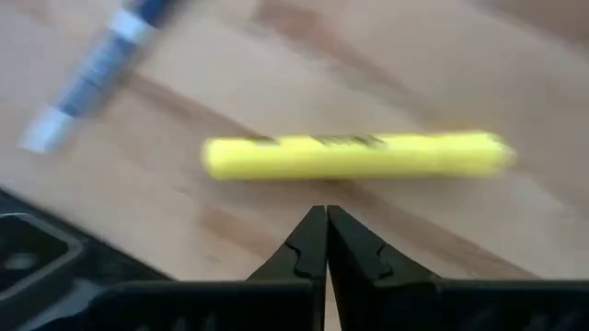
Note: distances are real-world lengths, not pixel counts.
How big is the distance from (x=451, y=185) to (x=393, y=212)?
28 millimetres

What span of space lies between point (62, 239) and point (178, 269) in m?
0.060

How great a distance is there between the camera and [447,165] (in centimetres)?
11.7

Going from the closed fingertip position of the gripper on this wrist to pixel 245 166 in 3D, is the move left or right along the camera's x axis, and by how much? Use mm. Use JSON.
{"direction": "left", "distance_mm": 34}

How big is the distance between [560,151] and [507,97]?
1.28 inches

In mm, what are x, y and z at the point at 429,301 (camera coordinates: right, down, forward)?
(16, 17, 37)

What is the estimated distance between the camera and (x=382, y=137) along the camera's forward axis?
12.2 cm

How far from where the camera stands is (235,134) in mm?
142

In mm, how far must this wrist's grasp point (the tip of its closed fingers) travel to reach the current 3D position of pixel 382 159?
32

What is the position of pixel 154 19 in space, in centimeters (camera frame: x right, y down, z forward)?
(-6.8, -6.8, 13.6)

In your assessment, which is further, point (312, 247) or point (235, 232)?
point (235, 232)

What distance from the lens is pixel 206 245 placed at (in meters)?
0.158

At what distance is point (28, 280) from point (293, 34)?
15.7 cm

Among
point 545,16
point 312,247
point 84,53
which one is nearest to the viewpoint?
point 312,247

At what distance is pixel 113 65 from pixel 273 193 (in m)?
0.100

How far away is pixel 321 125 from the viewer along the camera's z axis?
13.6 cm

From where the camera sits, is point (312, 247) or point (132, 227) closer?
point (312, 247)

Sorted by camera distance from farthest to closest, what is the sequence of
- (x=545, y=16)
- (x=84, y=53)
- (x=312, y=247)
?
(x=84, y=53), (x=545, y=16), (x=312, y=247)

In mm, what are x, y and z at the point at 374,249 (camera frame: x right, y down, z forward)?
(17, 20, 70)

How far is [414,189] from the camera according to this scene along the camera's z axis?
13.6 cm

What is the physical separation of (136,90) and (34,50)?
0.057 m

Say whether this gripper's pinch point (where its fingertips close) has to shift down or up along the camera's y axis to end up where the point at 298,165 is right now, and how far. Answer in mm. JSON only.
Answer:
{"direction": "up", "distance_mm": 19}

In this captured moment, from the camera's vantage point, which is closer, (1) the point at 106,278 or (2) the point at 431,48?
(2) the point at 431,48

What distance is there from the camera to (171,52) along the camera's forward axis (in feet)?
0.454

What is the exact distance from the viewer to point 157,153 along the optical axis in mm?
150

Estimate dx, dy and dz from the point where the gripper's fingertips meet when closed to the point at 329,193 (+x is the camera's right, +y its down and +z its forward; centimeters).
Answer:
(0.4, -0.6, 3.3)

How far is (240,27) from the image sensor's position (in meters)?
0.132
